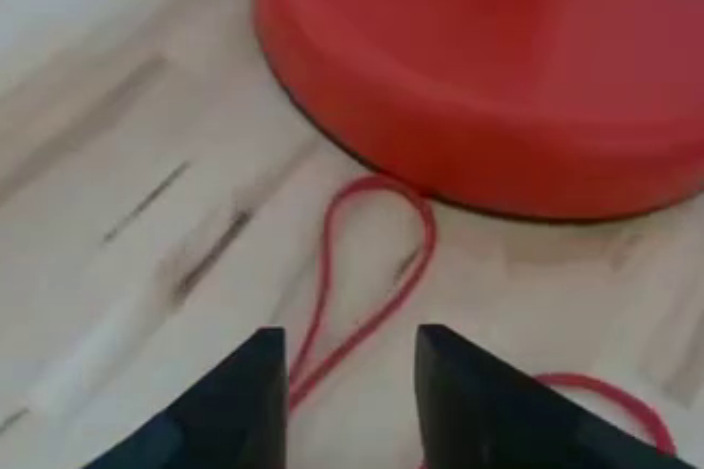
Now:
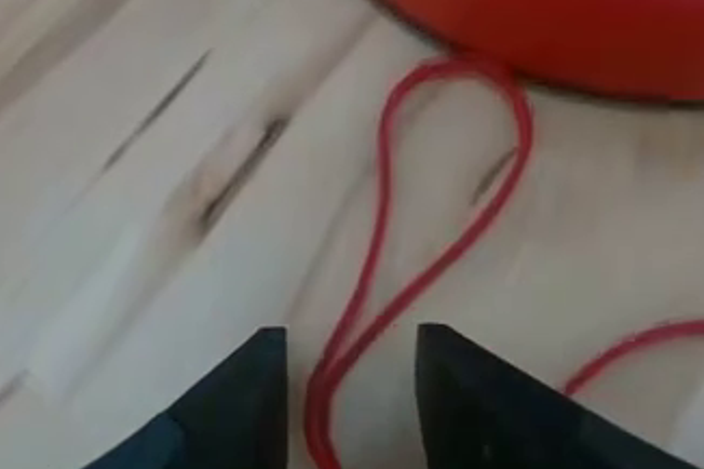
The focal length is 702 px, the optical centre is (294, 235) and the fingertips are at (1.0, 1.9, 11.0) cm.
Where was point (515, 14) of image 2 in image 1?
[422, 150]
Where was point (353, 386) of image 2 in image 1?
[300, 417]
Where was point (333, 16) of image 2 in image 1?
[286, 139]
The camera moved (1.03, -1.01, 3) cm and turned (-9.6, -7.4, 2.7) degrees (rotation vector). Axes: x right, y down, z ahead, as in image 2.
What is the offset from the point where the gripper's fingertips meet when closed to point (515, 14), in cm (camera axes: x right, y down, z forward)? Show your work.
In image 1: (422, 150)
Lens distortion: small
Without the rotation = (422, 150) rotated by (9.6, 7.4, -2.7) degrees = (518, 13)
Shift in x = 518 - 515 = 3 px, too small to triangulate
Estimated depth ≈ 10.6 cm
Right of the camera = (x - centre x) * depth / focal length = (515 - 294) * 10.6 / 702 = 3.3 cm
Down from the camera = (y - centre y) * depth / focal length = (14 - 235) * 10.6 / 702 = -3.3 cm
Offset = (right, down, depth) - fingertips = (3.3, -3.3, 10.6) - (1.0, 1.9, 11.0) = (2.3, -5.2, -0.4) cm
Between the fingers? no
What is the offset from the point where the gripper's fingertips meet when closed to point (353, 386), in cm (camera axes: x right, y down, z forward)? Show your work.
In image 1: (300, 417)
Lens distortion: small
Without the rotation = (300, 417) rotated by (9.6, 7.4, -2.7) degrees = (396, 294)
Shift in y = 294 - 386 = -92 px
Pixels from centre = 294 - 235 = 59 px
Depth = (focal length * move down - pixels from centre * move ahead) / shift = (702 * (-1.01) - 59 * 3) / (-92) = (-709.02 - 177) / (-92) = -886.02 / (-92) = 9.6 cm
Right of the camera = (x - centre x) * depth / focal length = (353 - 294) * 9.6 / 702 = 0.8 cm
Down from the camera = (y - centre y) * depth / focal length = (386 - 235) * 9.6 / 702 = 2.1 cm
Offset = (right, down, depth) - fingertips = (0.8, 2.1, 9.6) - (1.0, 1.9, 11.0) = (-0.2, 0.2, -1.4) cm
Between the fingers? yes
